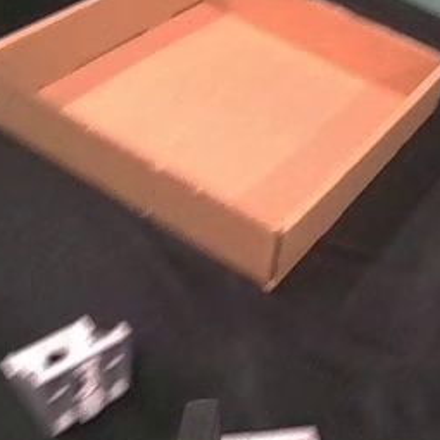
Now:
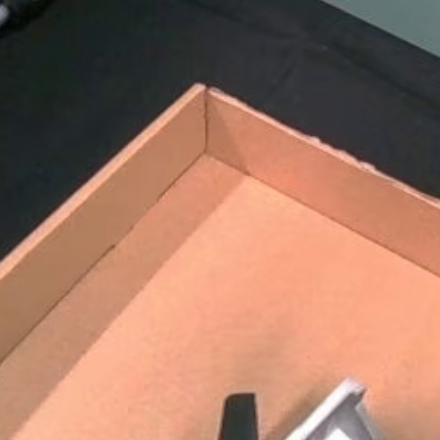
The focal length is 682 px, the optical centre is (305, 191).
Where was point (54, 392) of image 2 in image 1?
[105, 83]
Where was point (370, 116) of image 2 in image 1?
hidden
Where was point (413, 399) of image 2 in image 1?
[313, 112]
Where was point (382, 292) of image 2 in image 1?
[303, 70]
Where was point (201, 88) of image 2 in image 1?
out of view
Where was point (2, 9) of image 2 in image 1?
out of view
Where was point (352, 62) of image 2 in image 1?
out of view
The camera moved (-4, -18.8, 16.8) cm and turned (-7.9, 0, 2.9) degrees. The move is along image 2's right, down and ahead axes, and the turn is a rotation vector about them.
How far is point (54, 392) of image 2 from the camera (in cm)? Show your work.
Match in image 1: (105, 83)
Lens distortion: small
Corrected for the turn = (105, 83) rotated by (7.9, 0, -2.9) degrees = (91, -5)
Parallax in y = -5 - 392 = -397 px
Pixels from centre = -5 - 191 = -196 px
Depth = (focal length · move down - pixels from centre · move ahead) / parallax = (682 · (-18.8) - (-196) · 16.8) / (-397) = (-12821.6 - (-3292.8)) / (-397) = -9528.8 / (-397) = 24.0 cm
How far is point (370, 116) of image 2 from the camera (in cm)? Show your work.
Match in image 1: hidden, so can't triangulate
Depth ≈ 35.0 cm
